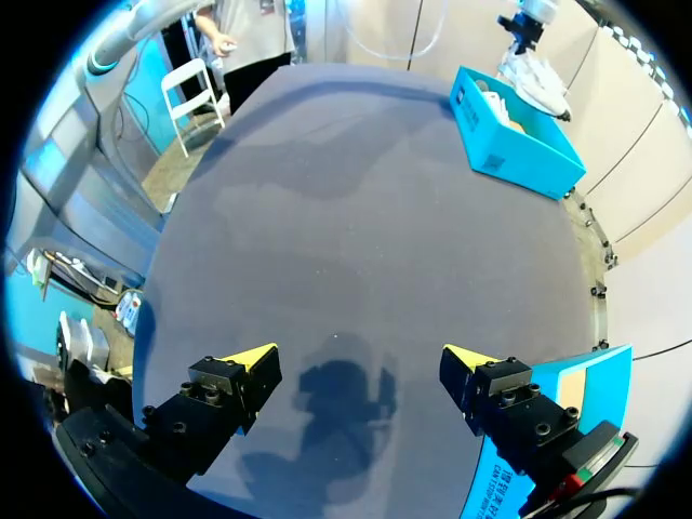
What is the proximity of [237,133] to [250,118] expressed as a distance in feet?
0.231

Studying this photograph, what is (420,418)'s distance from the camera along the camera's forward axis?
10.23 inches

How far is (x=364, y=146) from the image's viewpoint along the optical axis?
0.432m

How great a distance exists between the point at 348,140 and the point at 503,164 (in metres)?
0.344

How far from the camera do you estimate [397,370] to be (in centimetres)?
28.5

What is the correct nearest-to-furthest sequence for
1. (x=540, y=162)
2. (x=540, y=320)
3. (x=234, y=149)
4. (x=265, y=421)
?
(x=265, y=421), (x=540, y=320), (x=540, y=162), (x=234, y=149)

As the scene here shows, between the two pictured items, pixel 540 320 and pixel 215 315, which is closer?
pixel 215 315

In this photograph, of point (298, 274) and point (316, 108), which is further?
point (316, 108)

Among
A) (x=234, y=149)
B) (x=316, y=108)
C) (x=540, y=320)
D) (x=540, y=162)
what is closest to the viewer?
(x=540, y=320)

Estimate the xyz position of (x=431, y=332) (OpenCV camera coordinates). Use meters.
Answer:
(0.101, 0.095, 0.306)

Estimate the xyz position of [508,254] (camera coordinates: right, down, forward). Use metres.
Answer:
(0.274, -0.021, 0.360)

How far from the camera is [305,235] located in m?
0.350

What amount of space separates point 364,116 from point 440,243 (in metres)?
0.376

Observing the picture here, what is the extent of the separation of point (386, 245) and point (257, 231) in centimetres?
21.2

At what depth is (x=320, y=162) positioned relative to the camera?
0.409 m

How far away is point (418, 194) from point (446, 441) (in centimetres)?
41.9

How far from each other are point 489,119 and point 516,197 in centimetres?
18.7

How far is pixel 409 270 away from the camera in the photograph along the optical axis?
338 millimetres

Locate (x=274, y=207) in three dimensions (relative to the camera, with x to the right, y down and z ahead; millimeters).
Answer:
(-151, -102, 366)

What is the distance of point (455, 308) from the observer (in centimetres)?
32.0

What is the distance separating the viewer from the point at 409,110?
1.652 ft

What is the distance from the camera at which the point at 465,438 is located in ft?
0.807

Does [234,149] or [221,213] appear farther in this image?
[234,149]
